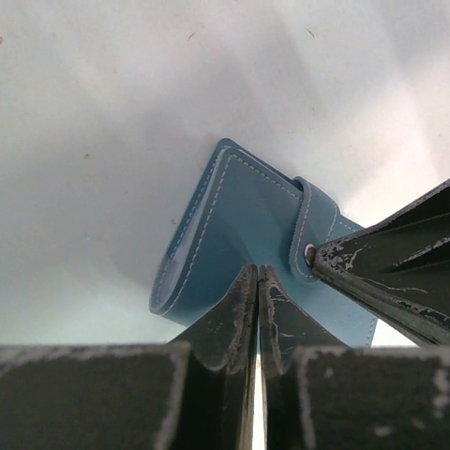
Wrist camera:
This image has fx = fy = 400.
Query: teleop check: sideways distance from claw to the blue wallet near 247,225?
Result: 0.4 centimeters to the left
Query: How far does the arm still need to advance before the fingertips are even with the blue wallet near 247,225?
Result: 1.9 centimeters
